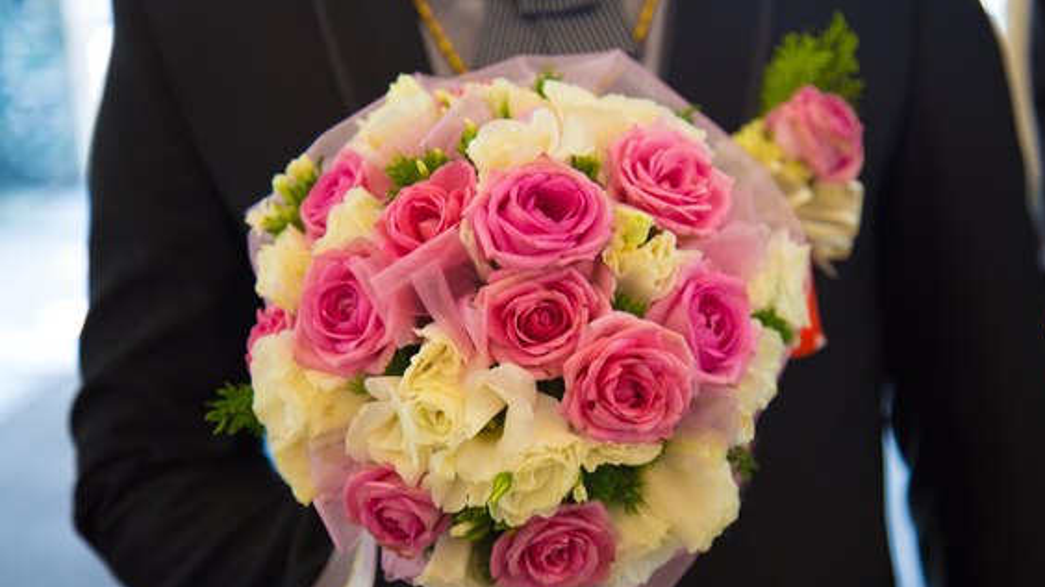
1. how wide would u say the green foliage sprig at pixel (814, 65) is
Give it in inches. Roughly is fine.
2 inches
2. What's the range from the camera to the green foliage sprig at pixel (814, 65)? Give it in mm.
982 millimetres
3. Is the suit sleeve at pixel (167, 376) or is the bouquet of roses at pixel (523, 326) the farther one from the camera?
the suit sleeve
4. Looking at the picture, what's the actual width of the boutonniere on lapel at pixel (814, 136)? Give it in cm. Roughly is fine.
6 centimetres
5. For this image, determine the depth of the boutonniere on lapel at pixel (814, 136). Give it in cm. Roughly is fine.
96 centimetres
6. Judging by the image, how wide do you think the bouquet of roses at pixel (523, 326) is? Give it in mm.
252 millimetres
